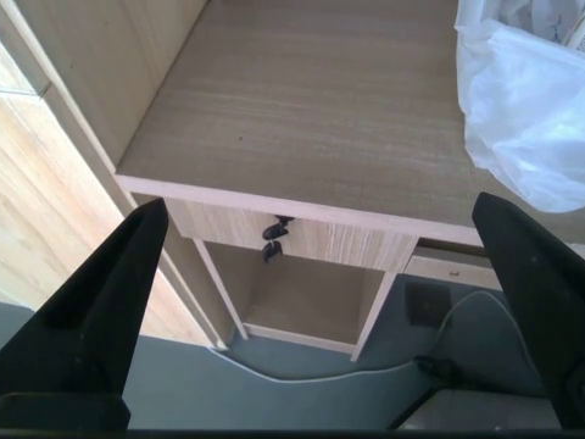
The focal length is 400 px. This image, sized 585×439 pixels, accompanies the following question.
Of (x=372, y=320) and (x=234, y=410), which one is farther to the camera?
(x=234, y=410)

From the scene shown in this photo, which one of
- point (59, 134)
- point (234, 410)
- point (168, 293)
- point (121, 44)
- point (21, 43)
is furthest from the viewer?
point (234, 410)

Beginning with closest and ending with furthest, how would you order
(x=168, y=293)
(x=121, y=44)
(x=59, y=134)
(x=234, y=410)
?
(x=59, y=134), (x=121, y=44), (x=168, y=293), (x=234, y=410)

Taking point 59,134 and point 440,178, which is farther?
point 440,178

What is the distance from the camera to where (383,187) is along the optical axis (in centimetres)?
39.9

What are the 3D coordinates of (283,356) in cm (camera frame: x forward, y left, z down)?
(102.0, 2.3, 35.3)

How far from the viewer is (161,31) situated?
1.520 feet

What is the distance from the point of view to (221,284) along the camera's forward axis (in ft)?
2.375

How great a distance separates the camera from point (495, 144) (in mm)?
354

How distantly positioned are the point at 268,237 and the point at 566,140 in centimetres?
28.4

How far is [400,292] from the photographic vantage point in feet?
3.592

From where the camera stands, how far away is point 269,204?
1.317 ft

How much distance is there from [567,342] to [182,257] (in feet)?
1.922

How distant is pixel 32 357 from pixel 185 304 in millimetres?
660

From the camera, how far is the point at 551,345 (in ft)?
0.307

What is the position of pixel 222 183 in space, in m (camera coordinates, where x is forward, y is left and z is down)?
(0.403, 0.071, -0.036)

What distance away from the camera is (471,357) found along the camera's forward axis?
1007 millimetres

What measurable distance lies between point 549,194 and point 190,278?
1.732 ft

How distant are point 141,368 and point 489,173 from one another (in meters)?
0.946

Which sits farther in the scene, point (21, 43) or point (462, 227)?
point (462, 227)

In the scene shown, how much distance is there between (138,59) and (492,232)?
417mm

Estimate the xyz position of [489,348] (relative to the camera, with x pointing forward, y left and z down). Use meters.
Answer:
(1.018, -0.501, 0.328)

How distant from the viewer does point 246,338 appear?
103.1 centimetres
